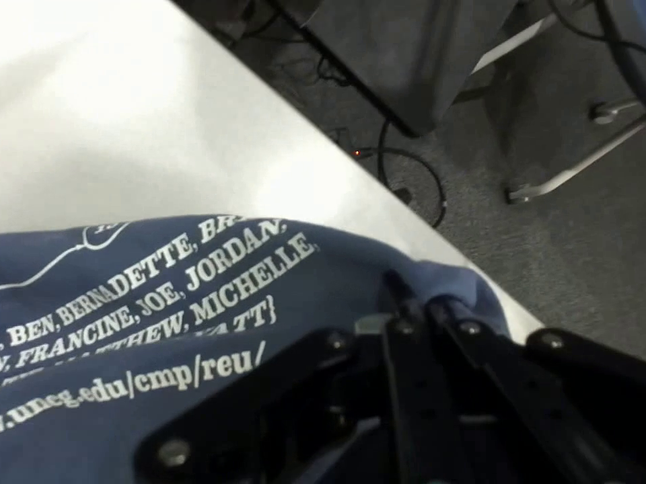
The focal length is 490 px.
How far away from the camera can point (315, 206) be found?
0.381 m

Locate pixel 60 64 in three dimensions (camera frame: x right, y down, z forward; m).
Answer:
(-0.169, -0.115, 0.318)

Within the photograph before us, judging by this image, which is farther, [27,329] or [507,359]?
[27,329]

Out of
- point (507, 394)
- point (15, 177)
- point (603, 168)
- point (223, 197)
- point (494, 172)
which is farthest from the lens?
point (603, 168)

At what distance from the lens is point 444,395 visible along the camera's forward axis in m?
0.094

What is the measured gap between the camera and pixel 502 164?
1.431 meters

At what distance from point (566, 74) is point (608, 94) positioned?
19.3 cm

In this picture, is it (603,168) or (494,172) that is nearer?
(494,172)

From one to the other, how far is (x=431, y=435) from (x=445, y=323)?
0.052 meters

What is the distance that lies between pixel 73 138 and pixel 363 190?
0.693 feet

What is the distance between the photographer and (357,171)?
0.398 meters

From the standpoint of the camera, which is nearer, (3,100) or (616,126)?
(3,100)

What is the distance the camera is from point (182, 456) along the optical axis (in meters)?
0.085

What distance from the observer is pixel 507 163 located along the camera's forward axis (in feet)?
4.721

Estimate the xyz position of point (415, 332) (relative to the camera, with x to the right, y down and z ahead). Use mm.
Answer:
(23, 23, 125)

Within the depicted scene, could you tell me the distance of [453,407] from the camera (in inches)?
3.58

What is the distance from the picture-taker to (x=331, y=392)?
117 mm

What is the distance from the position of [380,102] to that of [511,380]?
336mm

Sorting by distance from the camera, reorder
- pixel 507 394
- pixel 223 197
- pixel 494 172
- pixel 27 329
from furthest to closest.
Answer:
pixel 494 172 → pixel 223 197 → pixel 27 329 → pixel 507 394

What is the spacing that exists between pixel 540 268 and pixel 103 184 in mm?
1388

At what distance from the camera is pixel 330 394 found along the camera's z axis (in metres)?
0.117

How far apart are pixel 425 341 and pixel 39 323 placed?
0.235 metres

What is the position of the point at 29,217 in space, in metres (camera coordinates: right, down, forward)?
(-0.179, -0.015, 0.298)
